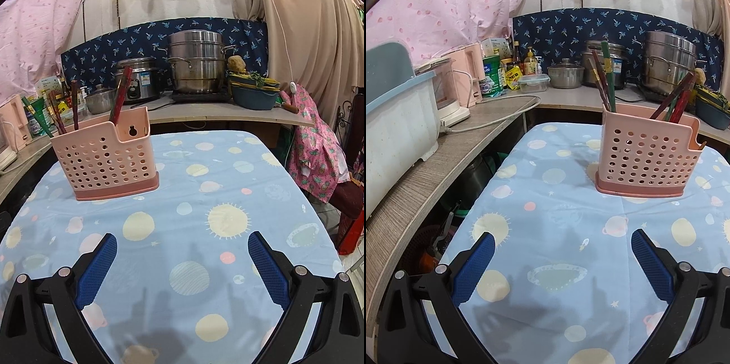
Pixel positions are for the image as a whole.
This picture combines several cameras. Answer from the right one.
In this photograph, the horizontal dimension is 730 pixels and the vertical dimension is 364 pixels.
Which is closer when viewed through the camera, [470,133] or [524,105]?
[470,133]

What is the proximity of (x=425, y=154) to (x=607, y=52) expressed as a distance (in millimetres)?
382

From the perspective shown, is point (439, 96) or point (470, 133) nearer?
point (470, 133)

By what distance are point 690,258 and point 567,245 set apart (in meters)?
0.195

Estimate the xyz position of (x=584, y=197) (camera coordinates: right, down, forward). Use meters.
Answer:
(0.063, 0.026, 0.291)

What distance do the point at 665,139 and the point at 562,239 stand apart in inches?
8.35

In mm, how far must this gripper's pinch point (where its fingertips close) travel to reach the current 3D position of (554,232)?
122

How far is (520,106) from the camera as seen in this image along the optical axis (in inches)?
19.59

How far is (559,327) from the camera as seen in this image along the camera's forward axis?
5.75 inches

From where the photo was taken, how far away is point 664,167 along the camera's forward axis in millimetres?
231

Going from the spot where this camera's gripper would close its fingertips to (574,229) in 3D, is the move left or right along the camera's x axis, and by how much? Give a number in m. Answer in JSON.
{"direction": "right", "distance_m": 0.028}

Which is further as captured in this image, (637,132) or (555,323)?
(637,132)

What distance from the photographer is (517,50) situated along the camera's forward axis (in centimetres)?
81.4

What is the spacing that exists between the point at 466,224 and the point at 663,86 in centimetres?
88.2

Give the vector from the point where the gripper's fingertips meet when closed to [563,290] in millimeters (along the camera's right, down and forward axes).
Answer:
(6, 99, 51)

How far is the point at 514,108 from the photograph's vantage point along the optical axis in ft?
1.594

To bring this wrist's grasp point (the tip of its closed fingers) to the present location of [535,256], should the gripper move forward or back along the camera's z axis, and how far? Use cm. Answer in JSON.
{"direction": "forward", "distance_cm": 8.9}

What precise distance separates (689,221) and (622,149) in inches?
7.07

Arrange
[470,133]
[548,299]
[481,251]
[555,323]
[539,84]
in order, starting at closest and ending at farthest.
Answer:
[481,251], [555,323], [548,299], [470,133], [539,84]

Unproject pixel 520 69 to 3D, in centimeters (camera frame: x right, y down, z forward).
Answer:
(-16.7, -62.0, 80.7)

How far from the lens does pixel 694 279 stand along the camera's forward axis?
0.046 meters

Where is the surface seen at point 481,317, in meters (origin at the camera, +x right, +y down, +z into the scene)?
(-0.088, 0.169, 0.155)

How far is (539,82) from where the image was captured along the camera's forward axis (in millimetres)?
674

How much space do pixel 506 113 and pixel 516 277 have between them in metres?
0.421

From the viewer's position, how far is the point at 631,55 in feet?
2.528

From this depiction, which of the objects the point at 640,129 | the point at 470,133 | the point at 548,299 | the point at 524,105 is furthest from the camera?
the point at 524,105

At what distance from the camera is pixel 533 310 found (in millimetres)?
165
